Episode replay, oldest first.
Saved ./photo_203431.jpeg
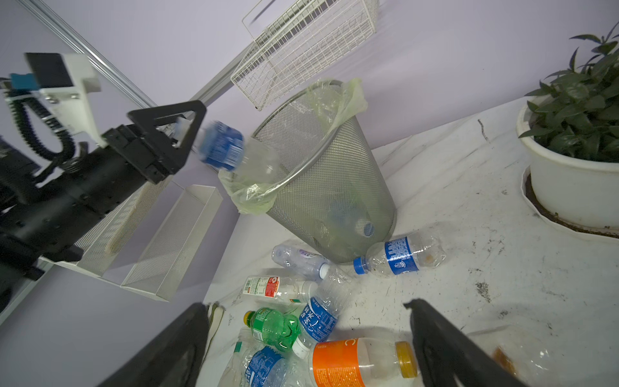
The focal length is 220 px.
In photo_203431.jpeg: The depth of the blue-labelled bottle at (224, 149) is 30.7 centimeters.
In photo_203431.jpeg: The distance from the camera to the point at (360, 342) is 33.9 centimeters.
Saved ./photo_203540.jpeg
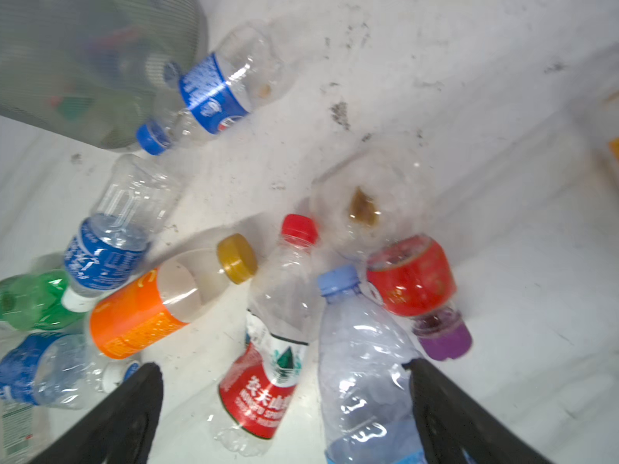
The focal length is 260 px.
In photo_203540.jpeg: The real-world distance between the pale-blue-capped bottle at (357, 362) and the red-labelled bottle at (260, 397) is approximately 6.9 centimeters.
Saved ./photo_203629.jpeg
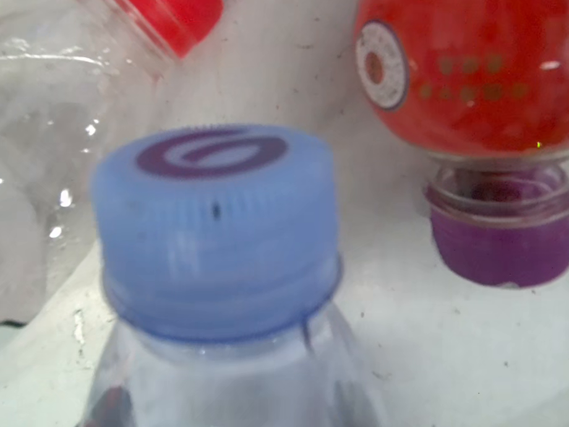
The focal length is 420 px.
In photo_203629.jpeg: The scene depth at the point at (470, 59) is 7.7 centimeters.
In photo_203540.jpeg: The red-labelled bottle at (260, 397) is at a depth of 17.6 centimeters.
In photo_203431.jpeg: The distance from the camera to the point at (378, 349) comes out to 32.5 centimeters.
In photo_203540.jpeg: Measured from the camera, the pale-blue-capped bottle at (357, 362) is 18.3 centimeters away.
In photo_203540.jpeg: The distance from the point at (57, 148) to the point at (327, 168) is 38.9 centimeters.
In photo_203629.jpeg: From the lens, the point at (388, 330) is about 14.6 centimeters away.
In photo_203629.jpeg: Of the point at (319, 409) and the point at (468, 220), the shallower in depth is the point at (319, 409).
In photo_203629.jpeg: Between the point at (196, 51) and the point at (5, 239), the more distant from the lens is the point at (196, 51).
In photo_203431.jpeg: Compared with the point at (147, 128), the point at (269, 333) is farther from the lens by 21.6 centimeters.
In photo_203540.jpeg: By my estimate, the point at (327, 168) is 24.0 centimeters from the camera.
